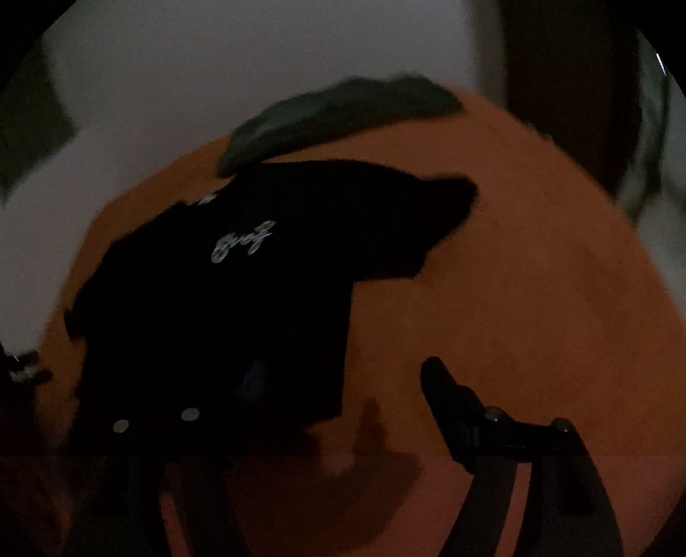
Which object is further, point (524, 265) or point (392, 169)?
point (392, 169)

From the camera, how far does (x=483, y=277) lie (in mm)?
188

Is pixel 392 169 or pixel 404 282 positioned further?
pixel 392 169

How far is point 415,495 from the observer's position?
4.51 inches

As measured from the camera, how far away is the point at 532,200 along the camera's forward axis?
0.223 metres

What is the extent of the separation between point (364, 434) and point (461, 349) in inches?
3.36

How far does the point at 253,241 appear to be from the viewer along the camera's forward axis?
0.286 m

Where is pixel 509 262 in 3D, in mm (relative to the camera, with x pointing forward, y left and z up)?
(189, -141, 22)

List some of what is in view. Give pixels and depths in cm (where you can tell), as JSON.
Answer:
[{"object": "black short-sleeved T-shirt", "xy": [223, 291], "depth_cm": 25.0}, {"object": "orange cloth-covered bench", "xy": [535, 279], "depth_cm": 17.3}, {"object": "dark green crumpled garment", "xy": [338, 115]}]

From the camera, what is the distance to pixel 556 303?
15.5cm

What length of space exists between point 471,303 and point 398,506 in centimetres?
14.9

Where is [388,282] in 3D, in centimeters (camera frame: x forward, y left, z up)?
(21.0, -3.8, 0.4)

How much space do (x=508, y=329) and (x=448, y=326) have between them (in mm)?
46

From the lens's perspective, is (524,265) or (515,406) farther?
(524,265)

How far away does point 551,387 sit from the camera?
124 mm

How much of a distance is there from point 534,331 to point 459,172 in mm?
217

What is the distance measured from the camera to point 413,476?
0.403 ft

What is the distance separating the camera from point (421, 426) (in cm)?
14.0
